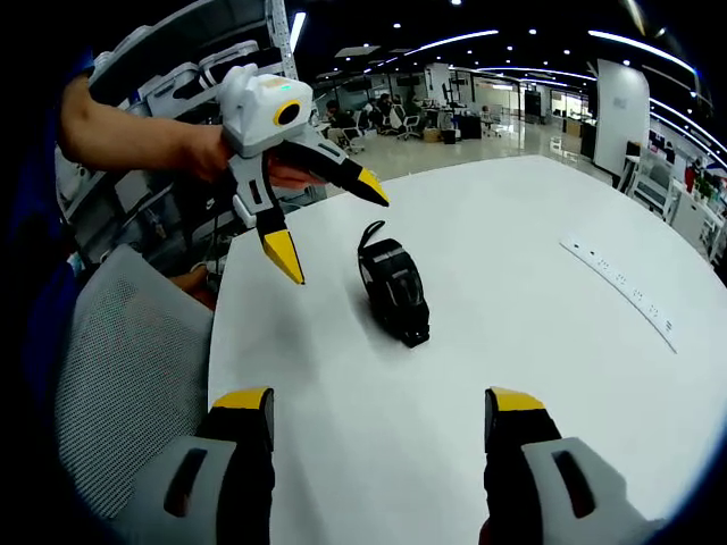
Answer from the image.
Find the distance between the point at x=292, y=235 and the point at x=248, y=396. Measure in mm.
It comes to 427 millimetres.
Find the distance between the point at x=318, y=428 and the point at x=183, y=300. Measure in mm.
It comes to 291 millimetres.
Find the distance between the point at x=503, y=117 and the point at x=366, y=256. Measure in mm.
It comes to 6681 millimetres.
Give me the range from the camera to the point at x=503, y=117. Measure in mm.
Roughly 4409 millimetres.
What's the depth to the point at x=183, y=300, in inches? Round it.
The camera is 12 inches from the point at x=183, y=300.
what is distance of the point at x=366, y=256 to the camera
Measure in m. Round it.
Maybe 0.24 metres.
